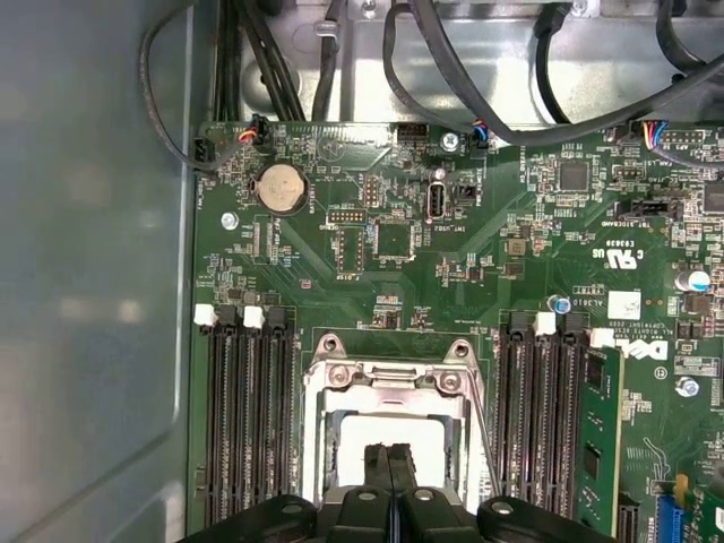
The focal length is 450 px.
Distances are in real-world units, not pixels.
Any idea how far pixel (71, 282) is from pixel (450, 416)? 14.4 centimeters.
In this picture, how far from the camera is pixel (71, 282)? 12.8 centimeters.
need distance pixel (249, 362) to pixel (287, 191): 7.5 centimeters.
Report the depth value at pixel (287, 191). 18.9 centimeters.
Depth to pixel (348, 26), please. 20.6 centimeters.
